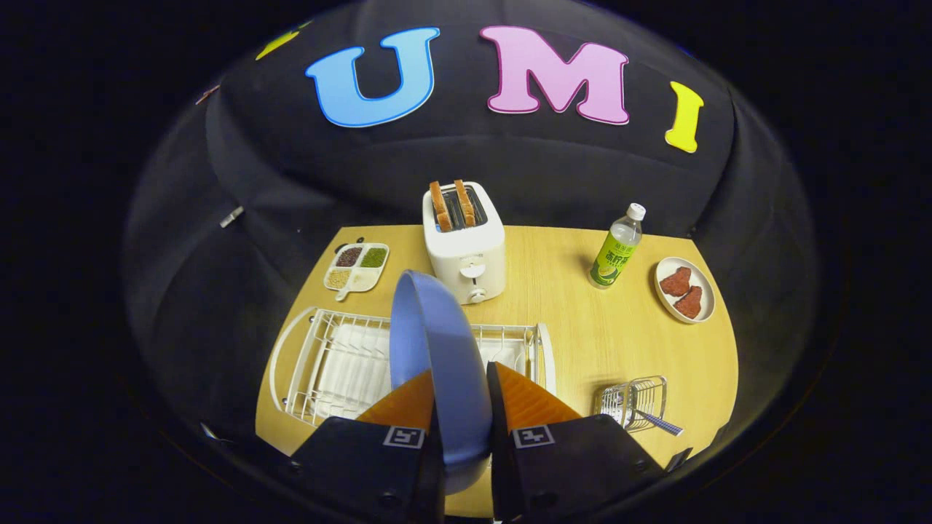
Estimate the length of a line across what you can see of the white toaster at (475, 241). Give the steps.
Actual size ≈ 11.5 cm
Edge pixels: (426, 247), (504, 238)
Size in pixels = sqrt((504 - 426)^2 + (247 - 238)^2) = 79 px
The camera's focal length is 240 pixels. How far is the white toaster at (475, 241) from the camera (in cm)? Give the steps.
Distance = focal length * actual size / size in pixels = 240 * 11.5 / 79 = 34.9 cm
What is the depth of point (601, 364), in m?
0.331
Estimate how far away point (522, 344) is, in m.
0.371
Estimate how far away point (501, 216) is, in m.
0.652
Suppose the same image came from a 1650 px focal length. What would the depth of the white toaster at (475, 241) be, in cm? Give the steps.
Distance = focal length * actual size / size in pixels = 1650 * 11.5 / 79 = 240.2 cm
